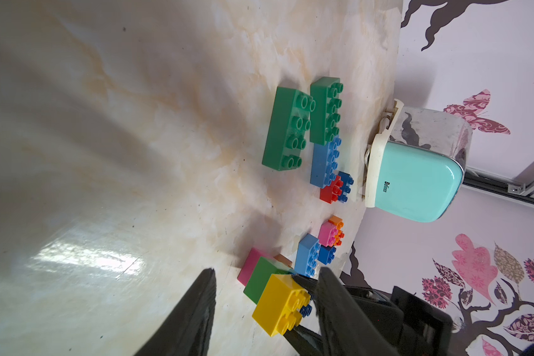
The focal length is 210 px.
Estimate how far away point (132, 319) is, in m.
0.12
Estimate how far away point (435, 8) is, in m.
0.45
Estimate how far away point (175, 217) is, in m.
0.13
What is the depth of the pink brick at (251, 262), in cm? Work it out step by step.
Real size ≈ 3.5 cm
Edges: (237, 279), (262, 251)
Apparent size = √((262 − 237)² + (279 − 251)²) = 38 px
Distance from the camera = focal length × real size ÷ apparent size = 210 × 3.5 ÷ 38 = 19.3 cm
